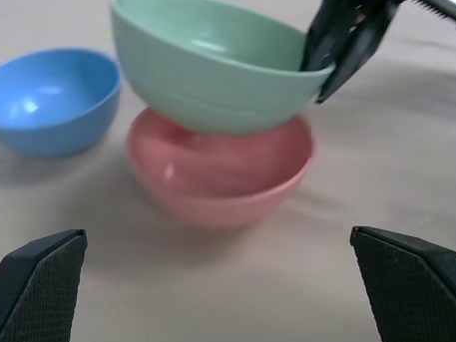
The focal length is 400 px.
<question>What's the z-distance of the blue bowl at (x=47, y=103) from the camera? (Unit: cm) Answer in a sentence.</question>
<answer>The blue bowl at (x=47, y=103) is at a depth of 39.5 cm.</answer>
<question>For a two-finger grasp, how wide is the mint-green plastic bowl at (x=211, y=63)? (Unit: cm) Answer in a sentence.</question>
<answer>A gripper closing on the mint-green plastic bowl at (x=211, y=63) needs an opening of about 12.0 cm.</answer>
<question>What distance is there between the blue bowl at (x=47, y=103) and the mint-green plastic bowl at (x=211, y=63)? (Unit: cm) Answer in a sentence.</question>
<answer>Measured in 3D, the distance from the blue bowl at (x=47, y=103) to the mint-green plastic bowl at (x=211, y=63) is 25.0 cm.</answer>
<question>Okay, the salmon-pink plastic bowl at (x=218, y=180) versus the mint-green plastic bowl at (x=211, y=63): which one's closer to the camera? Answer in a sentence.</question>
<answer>In the depth comparison of the salmon-pink plastic bowl at (x=218, y=180) and the mint-green plastic bowl at (x=211, y=63), the closer one is the mint-green plastic bowl.</answer>
